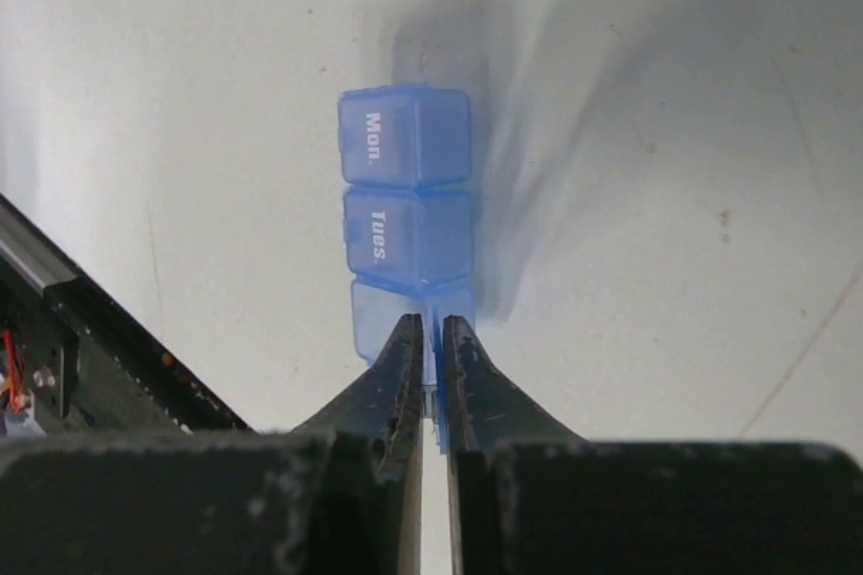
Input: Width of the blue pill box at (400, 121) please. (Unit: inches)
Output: Around 1.5 in across.
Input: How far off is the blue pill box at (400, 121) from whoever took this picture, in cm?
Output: Looks like 16.4 cm.
